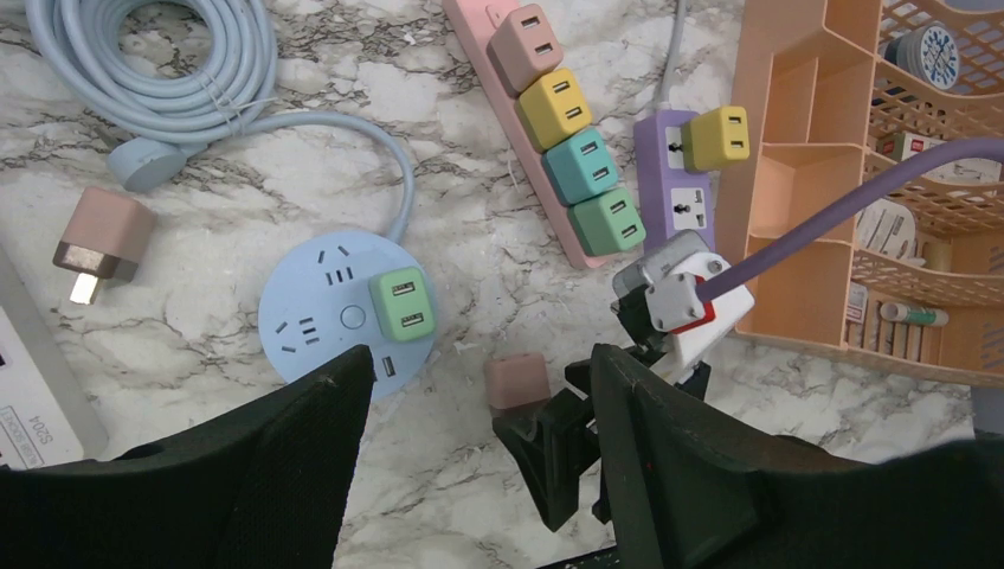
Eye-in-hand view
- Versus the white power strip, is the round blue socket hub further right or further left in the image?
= right
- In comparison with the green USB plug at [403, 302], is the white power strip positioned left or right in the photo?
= left
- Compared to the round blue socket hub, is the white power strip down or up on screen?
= down
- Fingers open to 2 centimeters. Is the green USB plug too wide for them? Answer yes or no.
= Yes
